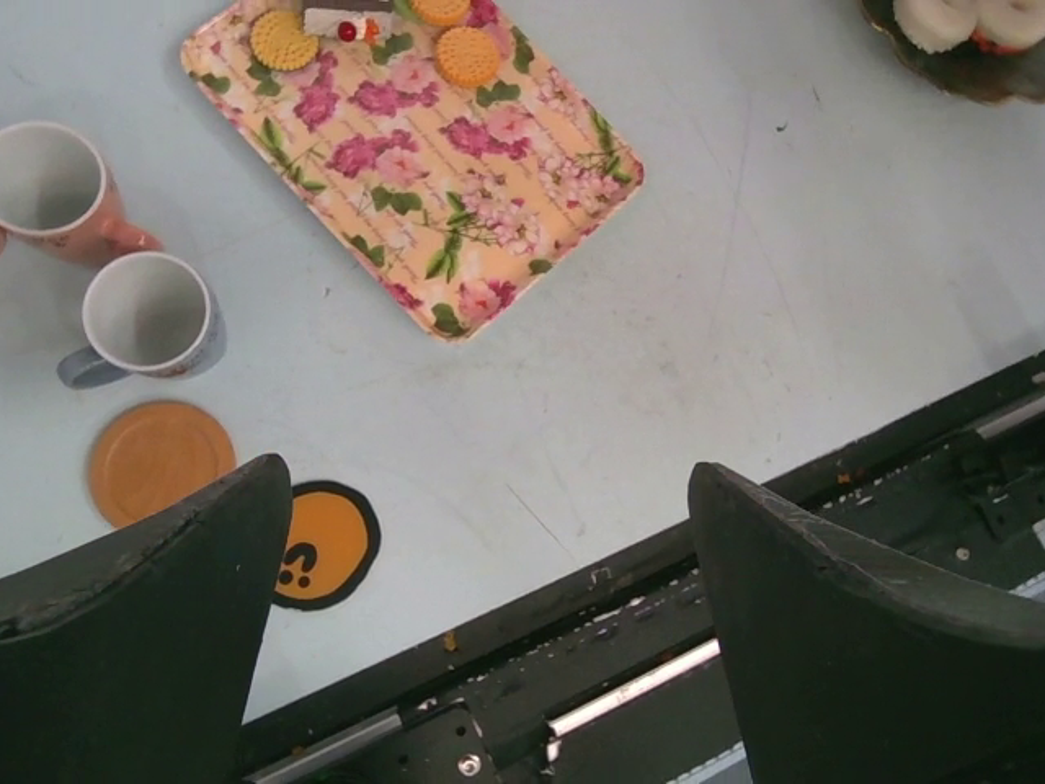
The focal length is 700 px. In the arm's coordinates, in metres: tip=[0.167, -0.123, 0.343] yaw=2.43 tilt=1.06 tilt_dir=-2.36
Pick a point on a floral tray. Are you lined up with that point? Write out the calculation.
Floral tray: pixel (462, 180)
Going straight down, the gripper lands at: (424, 506)
Gap right in the image ≈ 0.024 m
Gap up in the image ≈ 0.239 m
Image right, in the arm's axes = (cos(yaw), sin(yaw)) = (cos(2.43), sin(2.43)) = (-0.757, 0.653)
Image up, in the arm's axes = (-sin(yaw), cos(yaw)) = (-0.653, -0.757)
Move = gap right × image right + gap up × image up = 0.024 × (-0.757, 0.653) + 0.239 × (-0.653, -0.757) = (-0.174, -0.165) m
New position = tip + move = (0.167, -0.123) + (-0.174, -0.165) = (-0.007, -0.288) m
Distance to move = √((-0.174)² + (-0.165)²) = 0.240 m
Lined up (within 0.02 m)? 0.240 ≥ 0.02, so no
